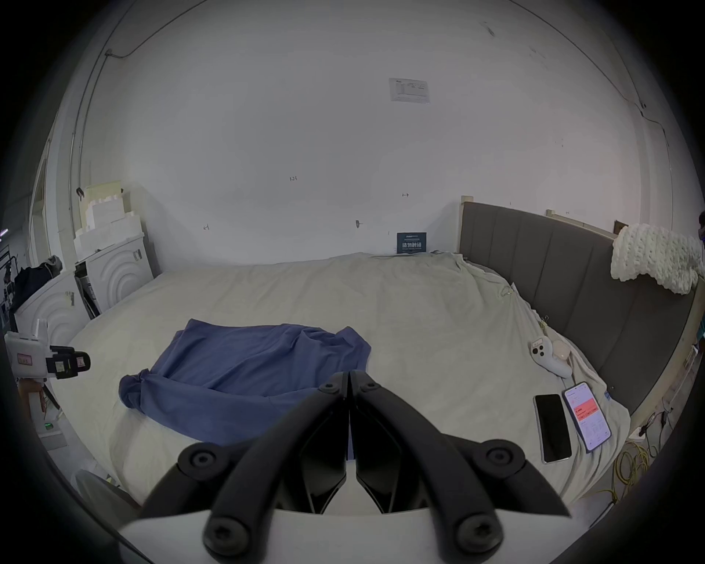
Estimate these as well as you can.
Quick one: depth of the surface at (261, 282) (cm)? Just the number.
88.2
Can you tell if the surface at (382, 172) is more than 200 centimetres away from the camera? (yes/no)
no
Tell me how far into the scene the surface at (234, 125) sits, measured from the camera. [cm] Just the number.
86.9
What depth does the camera see the surface at (308, 408) at (cm)? Just the number.
7.0
Can you tell how far the surface at (503, 313) is from the camera (cm)? Just the number.
51.5
If you stretched a string from the surface at (261, 282) straight to the surface at (311, 196), how long would it be (cm)? Just the number.
54.5
Along the viewing direction, how far away is the surface at (299, 310) (cm)? Just the number.
64.4
Next, the distance between the surface at (308, 408) and the surface at (299, 310). [cm] Just the number.
59.5
